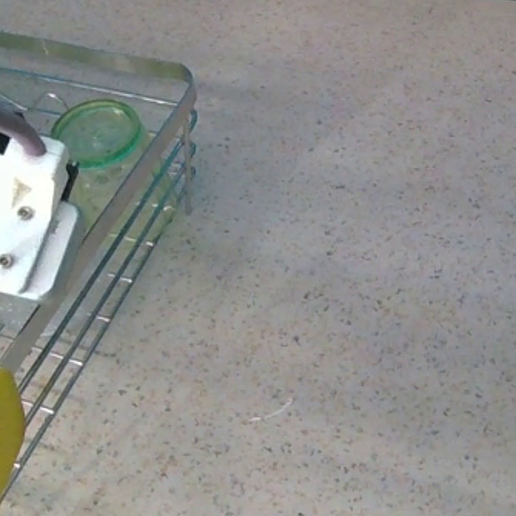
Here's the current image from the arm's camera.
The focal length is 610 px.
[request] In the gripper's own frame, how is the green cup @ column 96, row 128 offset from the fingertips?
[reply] 13.3cm left, 6.6cm down and 27.3cm forward
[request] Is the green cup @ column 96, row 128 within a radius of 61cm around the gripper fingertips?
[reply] yep
